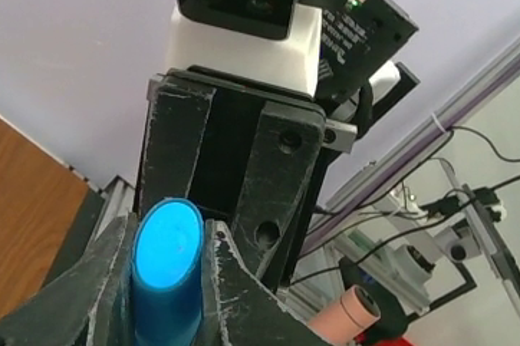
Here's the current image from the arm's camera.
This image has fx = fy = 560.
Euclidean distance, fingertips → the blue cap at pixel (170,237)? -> roughly 2.3 centimetres
